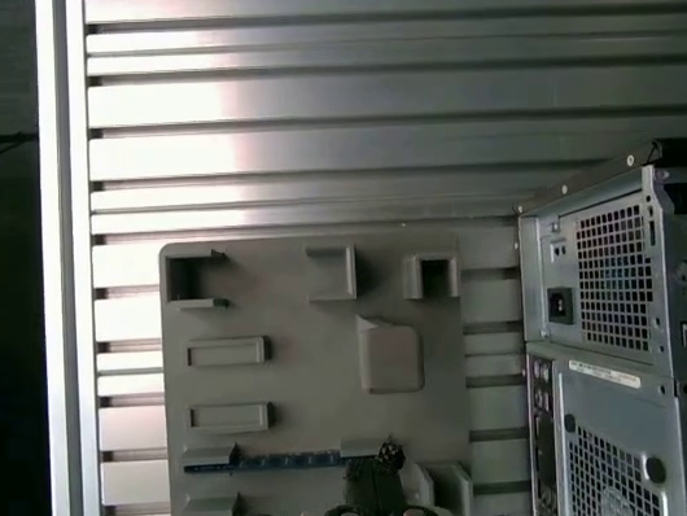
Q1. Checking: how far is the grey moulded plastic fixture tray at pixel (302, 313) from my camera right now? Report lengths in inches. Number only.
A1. 14.6

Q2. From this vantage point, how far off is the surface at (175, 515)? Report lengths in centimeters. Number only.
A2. 35.8

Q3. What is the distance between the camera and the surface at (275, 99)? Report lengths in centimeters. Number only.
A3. 38.9

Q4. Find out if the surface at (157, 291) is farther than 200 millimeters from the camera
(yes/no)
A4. yes

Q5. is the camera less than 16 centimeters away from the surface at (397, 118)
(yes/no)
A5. no

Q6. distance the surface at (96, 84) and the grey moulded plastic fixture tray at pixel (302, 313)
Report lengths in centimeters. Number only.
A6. 23.4

